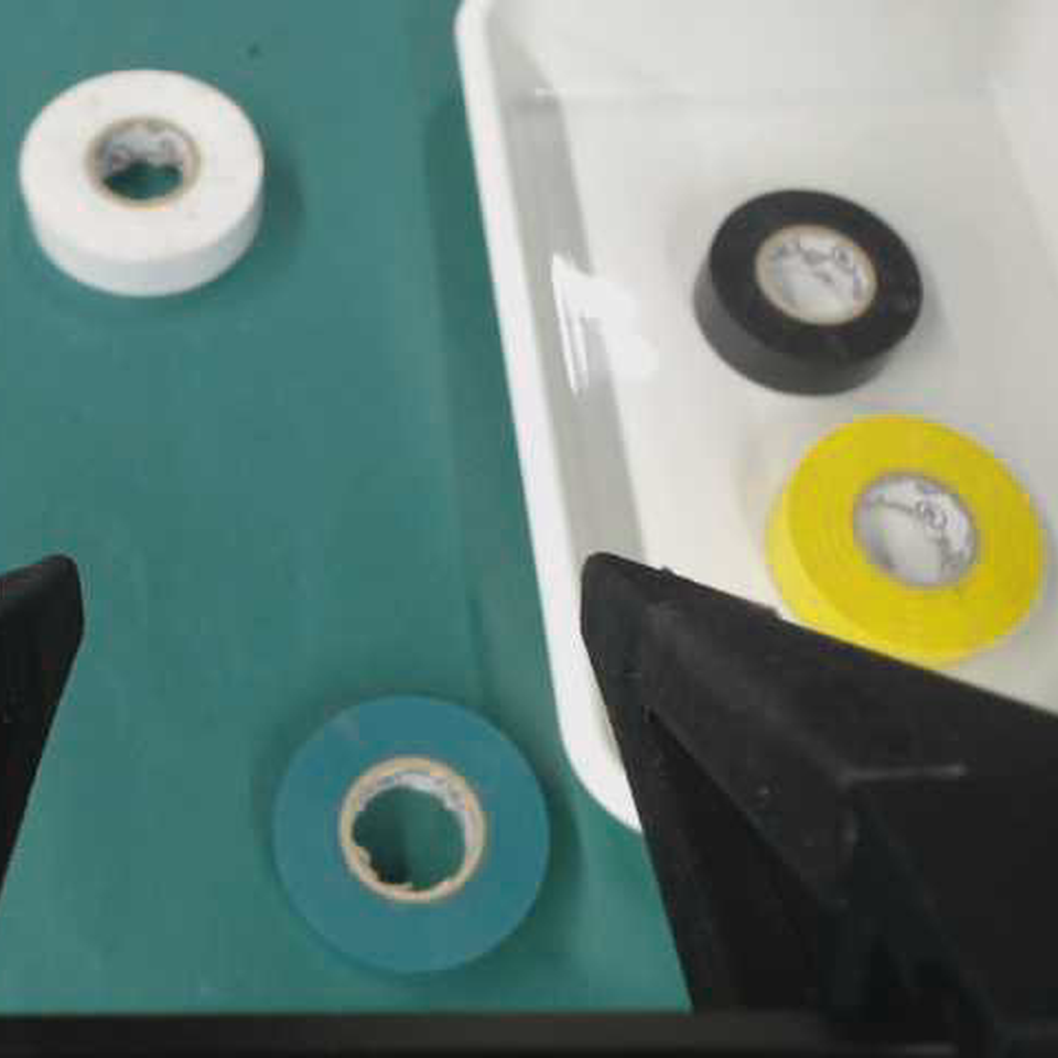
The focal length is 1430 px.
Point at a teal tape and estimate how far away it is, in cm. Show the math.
Location: (406, 935)
Edge pixels: (314, 737), (508, 932)
Span in pixels = √((508 - 314)² + (932 - 737)²) = 275 px
Physical span ≈ 6.9 cm
Distance from the camera = focal length · physical span / span in pixels = 1430 · 6.9 / 275 = 35.9 cm
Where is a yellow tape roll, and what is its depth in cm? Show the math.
Location: (880, 479)
Edge pixels: (784, 496), (1041, 581)
Span in pixels = √((1041 - 784)² + (581 - 496)²) = 271 px
Physical span ≈ 7.4 cm
Distance from the camera = focal length · physical span / span in pixels = 1430 · 7.4 / 271 = 39.0 cm
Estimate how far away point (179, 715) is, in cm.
39.0
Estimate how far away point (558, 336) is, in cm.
44.5
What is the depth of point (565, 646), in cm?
36.2
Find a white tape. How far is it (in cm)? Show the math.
Location: (166, 122)
Edge pixels: (20, 182), (261, 182)
Span in pixels = 261 - 20 = 241 px
Physical span ≈ 7.4 cm
Distance from the camera = focal length · physical span / span in pixels = 1430 · 7.4 / 241 = 43.9 cm
